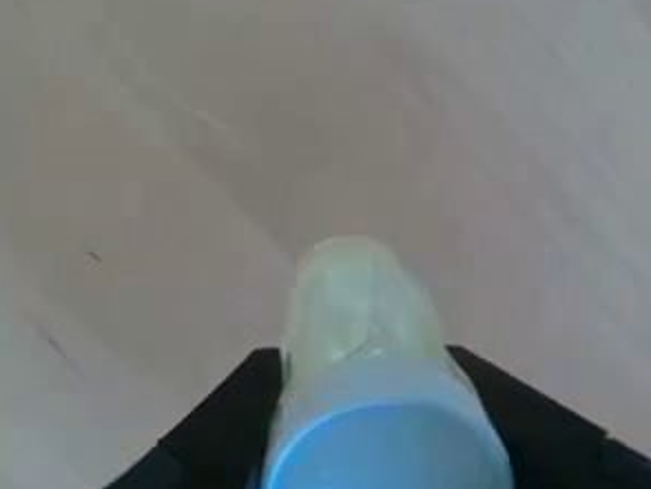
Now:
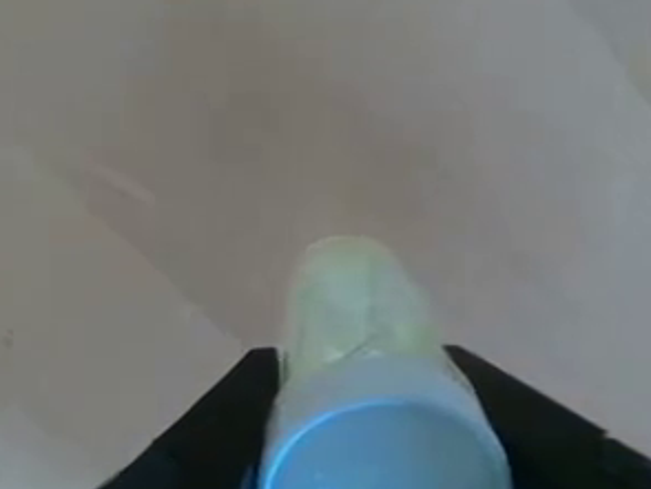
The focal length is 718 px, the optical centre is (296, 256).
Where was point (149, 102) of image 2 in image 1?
[239, 51]
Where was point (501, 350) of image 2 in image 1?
[542, 285]
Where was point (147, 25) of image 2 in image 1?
out of view
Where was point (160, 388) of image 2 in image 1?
[234, 311]
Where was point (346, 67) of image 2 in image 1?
[413, 24]
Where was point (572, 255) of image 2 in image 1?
[609, 198]
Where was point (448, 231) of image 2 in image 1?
[498, 173]
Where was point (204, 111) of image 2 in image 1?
[287, 60]
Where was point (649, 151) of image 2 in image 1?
out of view
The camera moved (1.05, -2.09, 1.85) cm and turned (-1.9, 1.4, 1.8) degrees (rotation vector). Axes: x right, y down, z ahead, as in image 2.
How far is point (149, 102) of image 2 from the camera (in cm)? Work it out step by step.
In image 1: (239, 51)
Lens distortion: small
Corrected for the turn = (239, 51) rotated by (1.9, -1.4, -1.8) degrees = (214, 27)
Parallax in y = 27 − 102 = -75 px
Pixels from centre = 27 − 256 = -229 px
Depth = (focal length × move down − pixels from centre × move ahead) ÷ parallax = (718 × (-2.09) − (-229) × 1.85) ÷ (-75) = (-1500.62 − (-423.65)) ÷ (-75) = -1076.97 ÷ (-75) = 14.4 cm
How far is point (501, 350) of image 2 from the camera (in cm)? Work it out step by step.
In image 1: (542, 285)
Lens distortion: small
Corrected for the turn = (542, 285) rotated by (1.9, -1.4, -1.8) degrees = (523, 254)
Parallax in y = 254 − 350 = -96 px
Pixels from centre = 254 − 256 = -2 px
Depth = (focal length × move down − pixels from centre × move ahead) ÷ parallax = (718 × (-2.09) − (-2) × 1.85) ÷ (-96) = (-1500.62 − (-3.7)) ÷ (-96) = -1496.92 ÷ (-96) = 15.6 cm
